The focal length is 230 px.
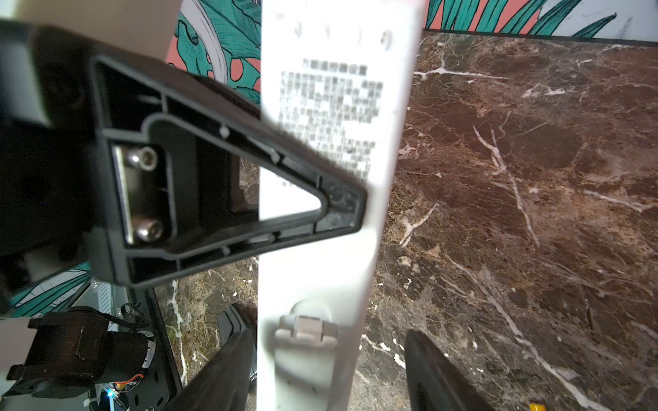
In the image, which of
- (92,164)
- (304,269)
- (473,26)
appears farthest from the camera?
(473,26)

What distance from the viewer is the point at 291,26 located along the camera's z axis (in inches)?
2.70

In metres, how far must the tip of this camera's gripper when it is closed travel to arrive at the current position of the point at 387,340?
0.20

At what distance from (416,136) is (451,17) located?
0.894ft

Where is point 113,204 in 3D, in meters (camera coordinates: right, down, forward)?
(-0.060, -0.002, 0.065)

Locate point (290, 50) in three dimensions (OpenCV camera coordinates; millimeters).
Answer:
(-11, -46, 70)

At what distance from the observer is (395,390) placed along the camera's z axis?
0.23 m

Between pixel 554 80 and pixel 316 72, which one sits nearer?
pixel 316 72

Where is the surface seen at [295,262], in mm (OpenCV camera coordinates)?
(-12, 18, 90)

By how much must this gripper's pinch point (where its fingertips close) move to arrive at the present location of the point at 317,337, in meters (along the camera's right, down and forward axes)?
(-0.003, -0.002, 0.001)

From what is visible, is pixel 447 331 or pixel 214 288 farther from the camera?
pixel 214 288

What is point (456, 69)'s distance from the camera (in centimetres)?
38.2

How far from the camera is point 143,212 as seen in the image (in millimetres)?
71

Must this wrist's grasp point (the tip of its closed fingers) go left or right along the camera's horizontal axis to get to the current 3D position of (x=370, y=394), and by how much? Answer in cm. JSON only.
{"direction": "right", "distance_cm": 4.8}

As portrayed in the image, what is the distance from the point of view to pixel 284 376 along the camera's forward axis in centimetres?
10.3

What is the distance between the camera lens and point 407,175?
334 millimetres

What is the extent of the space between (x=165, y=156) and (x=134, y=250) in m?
0.03

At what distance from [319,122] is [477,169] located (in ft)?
0.98

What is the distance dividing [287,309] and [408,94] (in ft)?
0.29

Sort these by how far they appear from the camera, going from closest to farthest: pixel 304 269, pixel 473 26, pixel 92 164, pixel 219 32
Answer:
pixel 92 164, pixel 304 269, pixel 473 26, pixel 219 32

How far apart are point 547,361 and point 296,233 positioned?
26.4 centimetres

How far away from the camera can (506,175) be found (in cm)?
28.1

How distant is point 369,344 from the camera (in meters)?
0.26

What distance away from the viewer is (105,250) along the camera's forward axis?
7.0 cm

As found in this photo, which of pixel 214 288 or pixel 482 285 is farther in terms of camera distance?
pixel 214 288

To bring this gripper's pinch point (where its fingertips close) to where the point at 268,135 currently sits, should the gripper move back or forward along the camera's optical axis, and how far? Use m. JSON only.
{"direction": "back", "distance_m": 0.026}

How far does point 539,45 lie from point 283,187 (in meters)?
0.47
